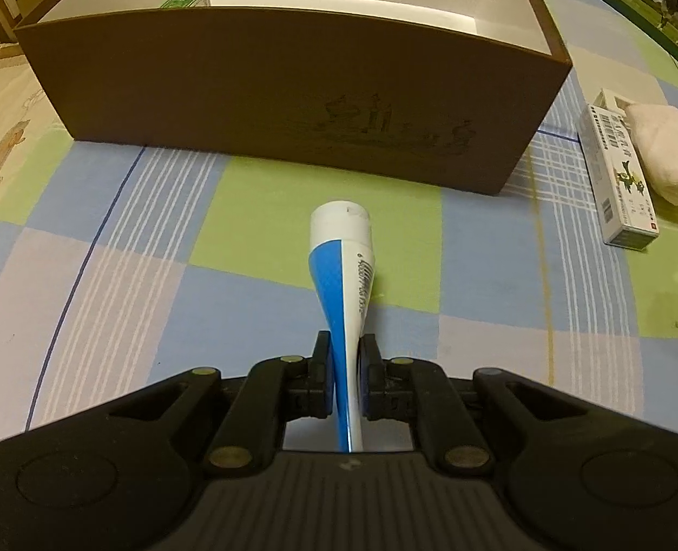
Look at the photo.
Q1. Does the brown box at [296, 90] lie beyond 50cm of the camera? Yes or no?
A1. No.

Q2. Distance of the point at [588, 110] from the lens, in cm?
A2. Approx. 27.4cm.

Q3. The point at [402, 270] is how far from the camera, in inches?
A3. Approx. 9.2in.

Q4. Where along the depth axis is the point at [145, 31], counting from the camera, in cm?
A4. Approx. 17.1cm.

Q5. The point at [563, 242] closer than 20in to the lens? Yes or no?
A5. Yes.

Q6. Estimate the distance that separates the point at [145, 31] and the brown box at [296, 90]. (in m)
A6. Approx. 0.093m.

